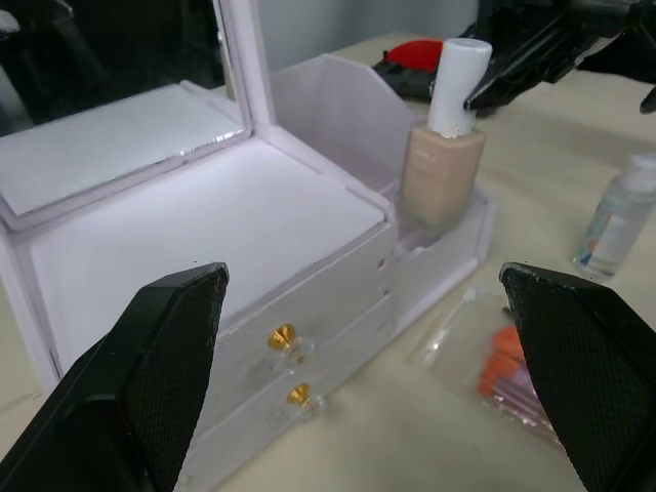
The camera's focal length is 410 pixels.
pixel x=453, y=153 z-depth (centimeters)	23
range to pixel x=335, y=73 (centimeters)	35
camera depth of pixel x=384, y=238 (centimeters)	21
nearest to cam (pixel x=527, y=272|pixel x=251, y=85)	pixel x=527, y=272
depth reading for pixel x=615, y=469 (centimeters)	6
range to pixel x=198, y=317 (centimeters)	8
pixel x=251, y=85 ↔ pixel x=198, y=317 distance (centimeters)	21
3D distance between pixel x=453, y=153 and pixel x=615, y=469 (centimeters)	19
